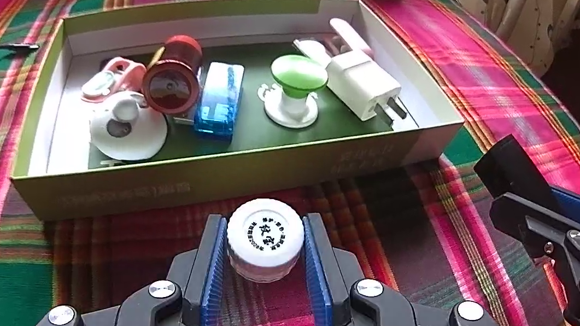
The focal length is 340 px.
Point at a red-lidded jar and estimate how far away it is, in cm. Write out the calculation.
Pixel: (172, 87)
Endpoints: (146, 71), (197, 77)
Size in pixels = √((197 − 146)² + (77 − 71)²) = 51 px
Physical size ≈ 2.7 cm
Distance from the camera = focal length × physical size ÷ size in pixels = 340 × 2.7 ÷ 51 = 18.0 cm
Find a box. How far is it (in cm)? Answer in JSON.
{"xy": [63, 176], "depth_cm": 12.1}
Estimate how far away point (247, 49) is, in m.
0.251
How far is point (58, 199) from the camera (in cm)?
13.0
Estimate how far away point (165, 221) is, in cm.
15.2
